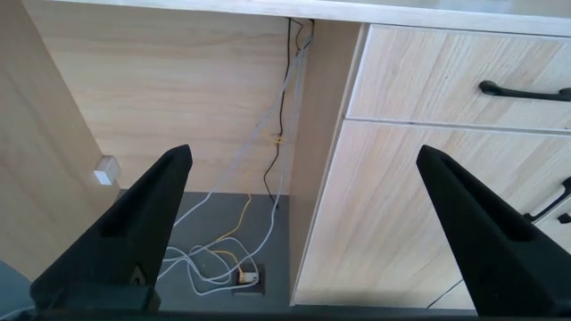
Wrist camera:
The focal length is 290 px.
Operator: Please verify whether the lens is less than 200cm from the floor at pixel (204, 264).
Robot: Yes.
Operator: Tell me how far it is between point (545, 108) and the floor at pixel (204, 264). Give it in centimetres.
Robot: Approx. 104.3cm.
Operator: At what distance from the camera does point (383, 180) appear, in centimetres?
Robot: Approx. 49.2cm.
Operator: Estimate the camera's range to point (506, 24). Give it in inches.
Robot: Approx. 12.0in.
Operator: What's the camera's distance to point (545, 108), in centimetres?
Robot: Approx. 38.3cm.
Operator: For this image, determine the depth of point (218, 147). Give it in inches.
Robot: Approx. 44.0in.
